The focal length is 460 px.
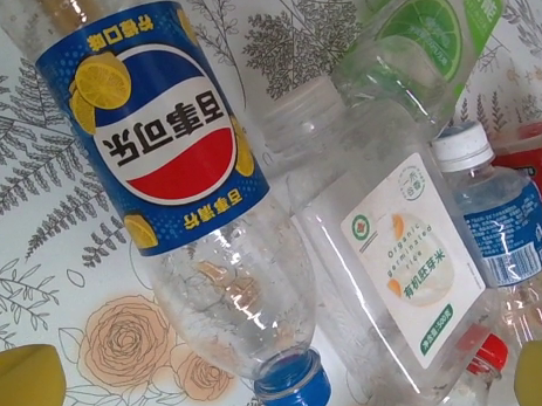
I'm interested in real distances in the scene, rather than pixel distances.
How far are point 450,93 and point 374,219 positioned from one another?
82 mm

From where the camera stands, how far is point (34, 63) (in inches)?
6.14

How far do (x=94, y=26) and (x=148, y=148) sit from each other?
4.1cm

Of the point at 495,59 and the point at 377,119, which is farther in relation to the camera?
the point at 495,59

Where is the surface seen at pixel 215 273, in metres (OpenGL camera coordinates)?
(-0.019, -0.025, -0.162)

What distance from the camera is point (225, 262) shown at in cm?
16.2

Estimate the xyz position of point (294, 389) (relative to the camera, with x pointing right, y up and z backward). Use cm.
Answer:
(1.0, -7.7, -18.9)

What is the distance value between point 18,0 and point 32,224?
3.28 inches

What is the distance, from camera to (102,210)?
7.71 inches

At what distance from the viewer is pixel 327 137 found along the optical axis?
0.202m

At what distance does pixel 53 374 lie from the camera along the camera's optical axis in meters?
0.093

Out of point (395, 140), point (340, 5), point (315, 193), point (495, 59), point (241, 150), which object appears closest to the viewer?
point (241, 150)

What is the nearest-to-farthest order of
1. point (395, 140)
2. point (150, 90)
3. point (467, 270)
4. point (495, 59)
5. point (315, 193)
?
point (150, 90)
point (315, 193)
point (395, 140)
point (467, 270)
point (495, 59)

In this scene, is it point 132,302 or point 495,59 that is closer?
point 132,302

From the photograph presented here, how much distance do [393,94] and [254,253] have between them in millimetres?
110

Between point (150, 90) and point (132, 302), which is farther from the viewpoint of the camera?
point (132, 302)

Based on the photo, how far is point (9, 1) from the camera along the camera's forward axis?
147mm

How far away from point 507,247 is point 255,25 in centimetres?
18.1

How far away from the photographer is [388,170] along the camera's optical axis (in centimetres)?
20.9

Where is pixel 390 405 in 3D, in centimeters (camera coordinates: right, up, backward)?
(7.3, -12.3, -27.5)

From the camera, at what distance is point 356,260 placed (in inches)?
7.79

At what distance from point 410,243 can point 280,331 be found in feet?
0.260

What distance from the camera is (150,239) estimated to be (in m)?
0.161
